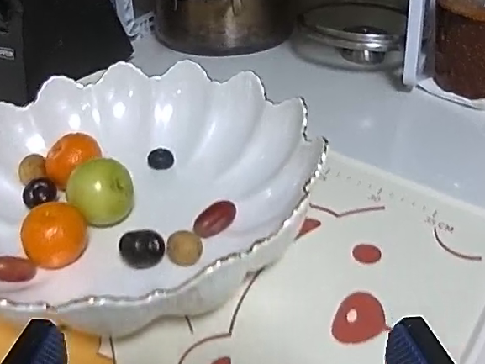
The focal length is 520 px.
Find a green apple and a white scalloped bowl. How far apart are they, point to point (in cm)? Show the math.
Green apple: at (100, 190), depth: about 35.1 cm
White scalloped bowl: at (218, 126), depth: about 43.8 cm
Difference in the image plane: about 9.6 cm
Depth difference = 43.8 - 35.1 = 8.7 cm
Straight-line distance = sqrt(difference in the image plane^2 + depth difference^2) = sqrt(9.6^2 + 8.7^2) = 13.0 cm
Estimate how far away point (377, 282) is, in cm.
32.8
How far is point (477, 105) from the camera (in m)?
0.511
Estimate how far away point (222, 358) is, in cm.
28.7
